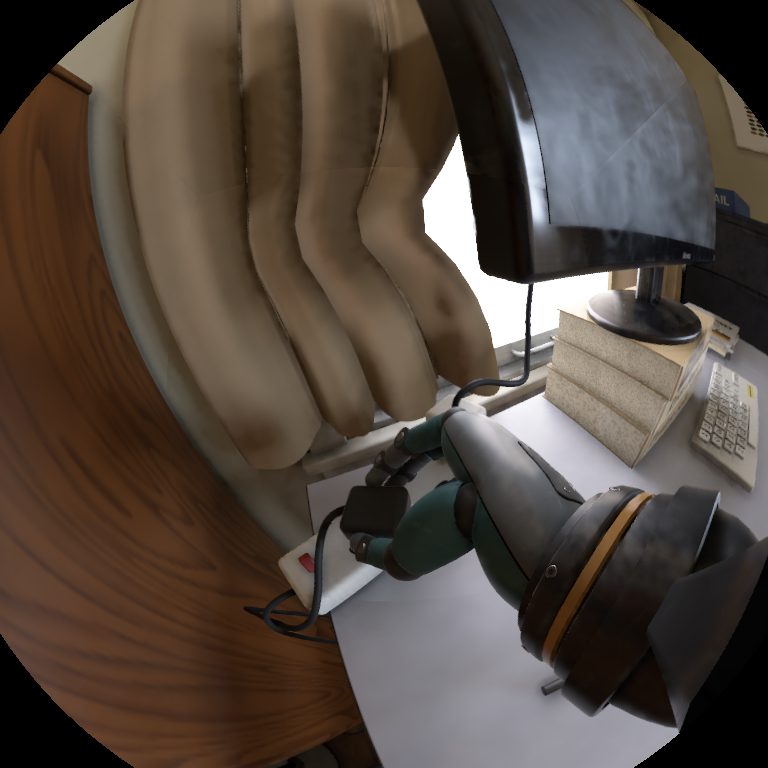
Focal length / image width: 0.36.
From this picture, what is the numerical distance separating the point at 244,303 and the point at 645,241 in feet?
1.09

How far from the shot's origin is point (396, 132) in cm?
20.3

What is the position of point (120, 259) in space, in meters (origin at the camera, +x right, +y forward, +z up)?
(-0.332, 0.208, 0.157)

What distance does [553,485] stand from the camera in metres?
0.07

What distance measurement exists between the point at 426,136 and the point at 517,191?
187mm

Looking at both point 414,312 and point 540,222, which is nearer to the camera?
point 540,222

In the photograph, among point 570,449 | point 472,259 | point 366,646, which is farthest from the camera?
point 472,259

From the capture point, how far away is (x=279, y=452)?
0.29 metres

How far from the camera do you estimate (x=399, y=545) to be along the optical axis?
10.0 centimetres

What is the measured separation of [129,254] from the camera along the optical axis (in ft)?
0.69

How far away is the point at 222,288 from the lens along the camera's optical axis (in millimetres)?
204

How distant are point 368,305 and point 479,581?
26.1cm

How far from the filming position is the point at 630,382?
198 mm

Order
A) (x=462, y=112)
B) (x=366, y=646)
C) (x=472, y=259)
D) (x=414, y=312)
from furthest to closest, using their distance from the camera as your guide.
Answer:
(x=472, y=259) > (x=414, y=312) > (x=366, y=646) > (x=462, y=112)

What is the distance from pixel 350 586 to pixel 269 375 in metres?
0.21

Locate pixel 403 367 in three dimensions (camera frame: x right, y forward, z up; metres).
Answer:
(0.021, 0.296, 0.018)

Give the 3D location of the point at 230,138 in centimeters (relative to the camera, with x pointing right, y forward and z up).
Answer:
(-14.0, 15.2, 22.4)

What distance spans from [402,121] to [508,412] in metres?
0.37

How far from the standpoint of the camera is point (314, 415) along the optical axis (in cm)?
32.9

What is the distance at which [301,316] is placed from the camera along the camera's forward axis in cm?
24.6

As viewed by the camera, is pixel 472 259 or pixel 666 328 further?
pixel 472 259

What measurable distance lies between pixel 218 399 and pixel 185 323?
0.09m

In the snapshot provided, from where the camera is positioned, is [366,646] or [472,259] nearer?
[366,646]
